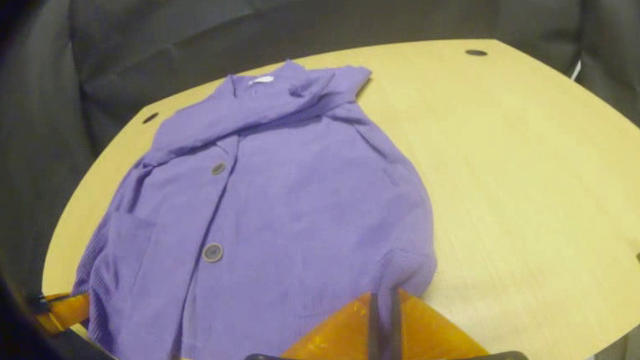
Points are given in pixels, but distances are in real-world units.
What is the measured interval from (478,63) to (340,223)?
1.502ft

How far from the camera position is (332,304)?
17.5 centimetres

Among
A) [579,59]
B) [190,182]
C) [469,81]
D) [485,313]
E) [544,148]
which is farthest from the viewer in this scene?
[579,59]

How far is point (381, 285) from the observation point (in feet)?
0.561

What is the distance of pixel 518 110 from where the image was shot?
0.283 m

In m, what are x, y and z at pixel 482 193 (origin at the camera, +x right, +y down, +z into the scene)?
(0.147, 0.015, 0.212)

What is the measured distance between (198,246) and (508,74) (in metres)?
0.556

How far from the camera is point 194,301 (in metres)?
0.200

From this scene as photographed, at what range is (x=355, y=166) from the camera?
26.9cm

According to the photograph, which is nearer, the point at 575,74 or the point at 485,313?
the point at 485,313

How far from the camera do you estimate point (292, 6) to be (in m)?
0.525

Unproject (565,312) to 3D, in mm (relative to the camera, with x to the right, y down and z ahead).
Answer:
(170, 117, 111)

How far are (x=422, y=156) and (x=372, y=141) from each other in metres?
0.058

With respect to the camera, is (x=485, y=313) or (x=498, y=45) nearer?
(x=485, y=313)

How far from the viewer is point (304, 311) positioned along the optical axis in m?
0.176

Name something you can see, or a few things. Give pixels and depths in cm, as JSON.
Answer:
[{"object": "small white label", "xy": [262, 79], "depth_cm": 51.1}]

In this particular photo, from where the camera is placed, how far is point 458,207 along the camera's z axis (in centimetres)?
21.1

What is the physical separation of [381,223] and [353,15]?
588 mm
